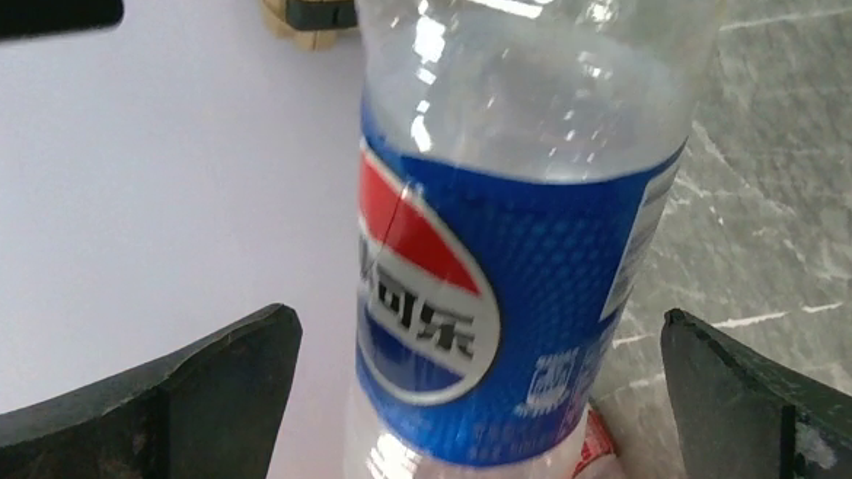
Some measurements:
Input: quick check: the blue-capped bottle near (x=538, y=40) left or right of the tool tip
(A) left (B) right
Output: B
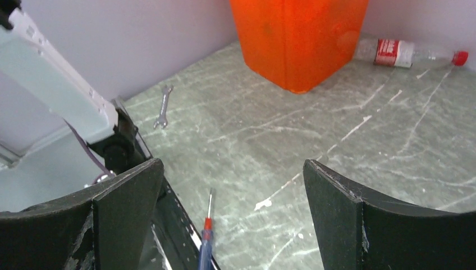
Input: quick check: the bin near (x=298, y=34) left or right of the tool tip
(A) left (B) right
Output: B
